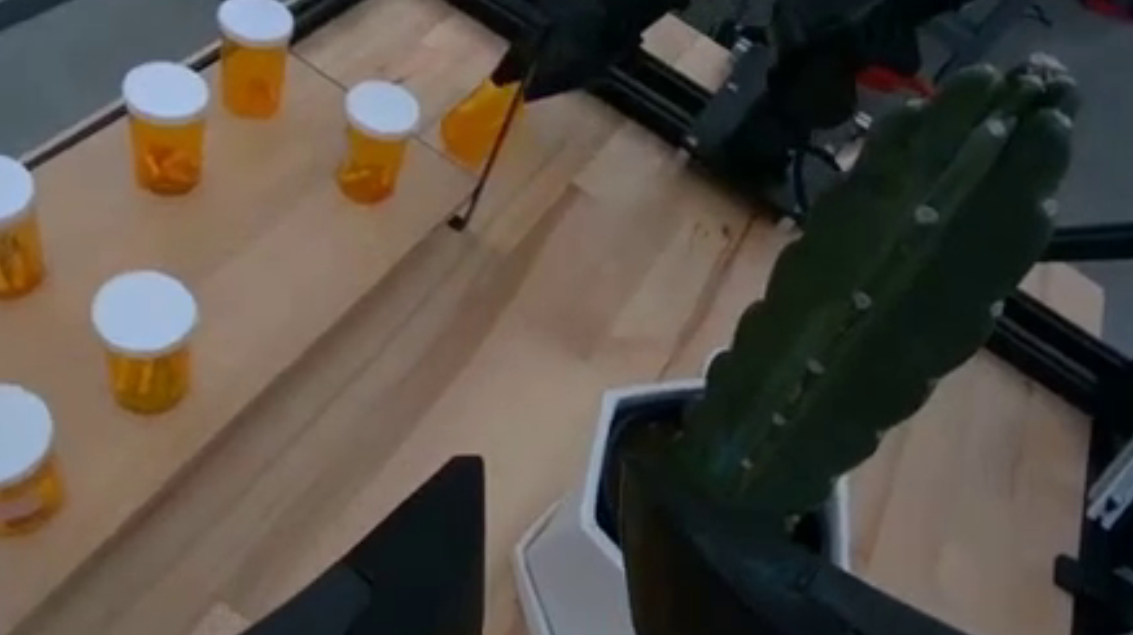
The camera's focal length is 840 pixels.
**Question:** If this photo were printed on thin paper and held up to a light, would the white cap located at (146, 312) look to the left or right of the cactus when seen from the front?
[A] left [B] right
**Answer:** A

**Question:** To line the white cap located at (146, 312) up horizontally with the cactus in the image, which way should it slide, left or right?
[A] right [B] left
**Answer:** A

